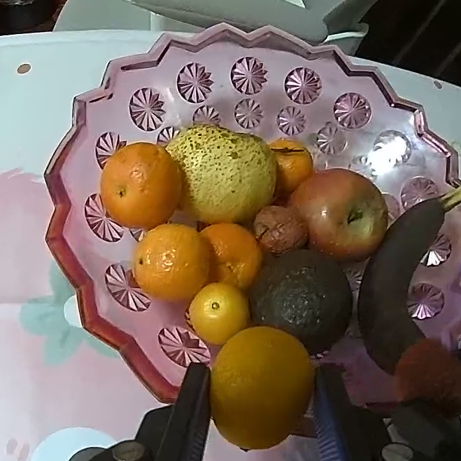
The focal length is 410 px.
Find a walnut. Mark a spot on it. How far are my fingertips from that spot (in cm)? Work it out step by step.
Where the fingertips would meet: at (256, 381), depth ~ 13.1 cm
Walnut: at (281, 229), depth ~ 23.2 cm
Ahead = object depth - fingertip depth = 23.2 - 13.1 = 10.1 cm
Right of the fingertips ~ 1.4 cm
Down from the fingertips ~ -6.0 cm
Total distance = sqrt(ahead**2 + right**2 + down**2) = sqrt(10.1**2 + 1.4**2 + (-6.0)**2) = 11.8 cm
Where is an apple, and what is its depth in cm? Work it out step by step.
Pixel: (347, 213)
Opposite edges: (307, 179), (376, 248)
Size in pixels = sqrt((376 - 307)**2 + (248 - 179)**2) = 98 px
True size ~ 6.1 cm
Distance = focal length * true size / size in pixels = 410 * 6.1 / 98 = 25.5 cm
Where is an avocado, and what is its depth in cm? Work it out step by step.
Pixel: (303, 298)
Opposite edges: (260, 274), (350, 321)
Size in pixels = sqrt((350 - 260)**2 + (321 - 274)**2) = 102 px
True size ~ 5.2 cm
Distance = focal length * true size / size in pixels = 410 * 5.2 / 102 = 20.9 cm
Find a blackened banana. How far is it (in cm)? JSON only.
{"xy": [396, 288], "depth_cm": 23.4}
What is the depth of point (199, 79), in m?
0.266
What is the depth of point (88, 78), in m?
0.295
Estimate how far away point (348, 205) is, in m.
0.242
